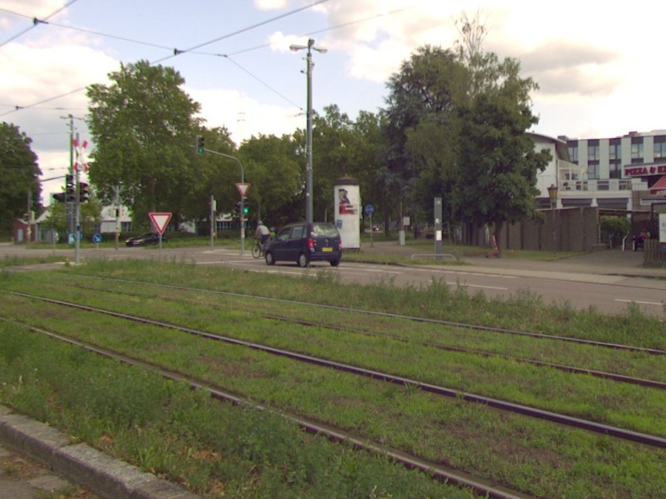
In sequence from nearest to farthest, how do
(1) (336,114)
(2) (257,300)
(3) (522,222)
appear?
1. (2) (257,300)
2. (3) (522,222)
3. (1) (336,114)

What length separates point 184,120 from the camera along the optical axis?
239 ft

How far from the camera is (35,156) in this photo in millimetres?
78419

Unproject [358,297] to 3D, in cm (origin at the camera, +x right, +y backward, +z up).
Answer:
(54, -1301, -93)

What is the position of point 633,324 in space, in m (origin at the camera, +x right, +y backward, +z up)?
(4.13, -8.57, -1.01)

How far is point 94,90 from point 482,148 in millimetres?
47676

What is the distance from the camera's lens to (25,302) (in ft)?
46.9

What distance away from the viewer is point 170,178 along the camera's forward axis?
65990mm

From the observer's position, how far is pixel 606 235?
31.3 metres

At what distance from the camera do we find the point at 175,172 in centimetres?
6639

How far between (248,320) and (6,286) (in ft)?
33.1

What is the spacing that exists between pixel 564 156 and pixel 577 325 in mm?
59292

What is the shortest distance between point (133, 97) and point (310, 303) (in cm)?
5961

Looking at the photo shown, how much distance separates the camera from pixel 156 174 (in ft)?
216

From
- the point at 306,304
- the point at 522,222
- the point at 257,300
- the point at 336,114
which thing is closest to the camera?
the point at 306,304

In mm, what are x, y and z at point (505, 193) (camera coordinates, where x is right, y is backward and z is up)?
(8171, -30025, 2574)

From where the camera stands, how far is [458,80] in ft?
122

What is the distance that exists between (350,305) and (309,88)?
23024 millimetres

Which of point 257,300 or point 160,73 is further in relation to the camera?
point 160,73

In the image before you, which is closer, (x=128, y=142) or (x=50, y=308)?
(x=50, y=308)

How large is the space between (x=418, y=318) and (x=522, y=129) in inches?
892

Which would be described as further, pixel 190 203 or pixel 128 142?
pixel 190 203

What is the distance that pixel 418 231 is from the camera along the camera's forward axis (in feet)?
235
